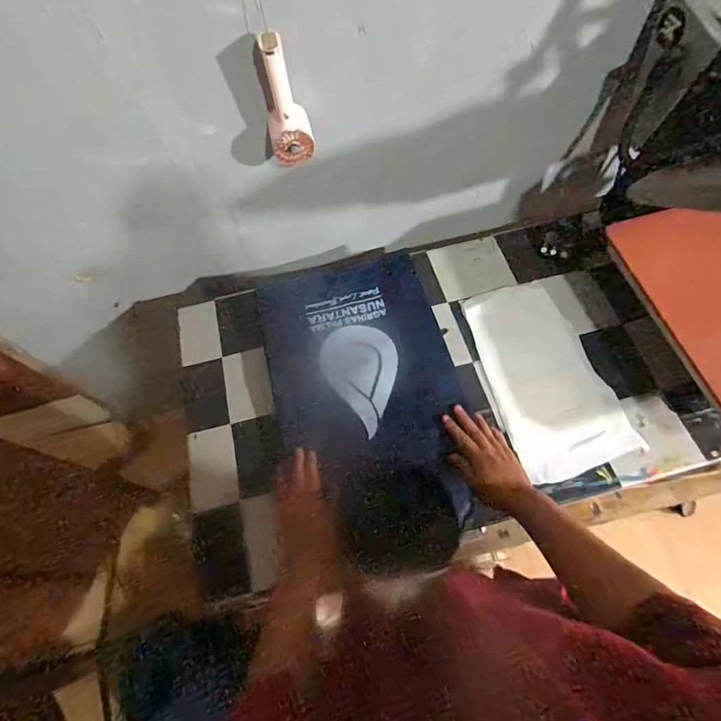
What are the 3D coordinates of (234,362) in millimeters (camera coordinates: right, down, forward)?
(-225, 4, 785)

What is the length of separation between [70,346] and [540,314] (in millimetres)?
971

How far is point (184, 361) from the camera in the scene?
78.1 cm

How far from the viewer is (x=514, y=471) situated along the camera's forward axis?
2.042 feet

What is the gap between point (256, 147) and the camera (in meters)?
0.684

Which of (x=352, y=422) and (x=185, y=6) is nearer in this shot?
(x=185, y=6)

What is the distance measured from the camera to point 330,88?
2.102 ft

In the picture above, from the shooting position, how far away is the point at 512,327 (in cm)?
78.6

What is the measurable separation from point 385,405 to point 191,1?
591 mm

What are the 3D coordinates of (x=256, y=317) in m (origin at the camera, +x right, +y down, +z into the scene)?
(-0.191, -0.078, 0.810)

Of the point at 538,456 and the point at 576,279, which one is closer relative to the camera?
the point at 538,456

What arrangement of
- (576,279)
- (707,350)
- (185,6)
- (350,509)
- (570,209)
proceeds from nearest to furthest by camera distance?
(185,6) < (350,509) < (576,279) < (570,209) < (707,350)

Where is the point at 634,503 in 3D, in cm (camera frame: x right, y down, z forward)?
(64.2, 33.7, 106.5)

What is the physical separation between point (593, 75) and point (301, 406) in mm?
723

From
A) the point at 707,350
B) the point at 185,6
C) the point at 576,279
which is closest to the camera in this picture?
the point at 185,6

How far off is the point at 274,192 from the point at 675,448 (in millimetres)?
765

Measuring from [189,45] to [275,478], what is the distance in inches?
23.81

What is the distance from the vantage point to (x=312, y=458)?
2.263 ft

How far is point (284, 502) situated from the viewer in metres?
0.676

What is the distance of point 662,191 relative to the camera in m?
0.788

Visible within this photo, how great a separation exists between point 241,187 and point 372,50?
297 mm

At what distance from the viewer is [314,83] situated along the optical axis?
0.635 meters
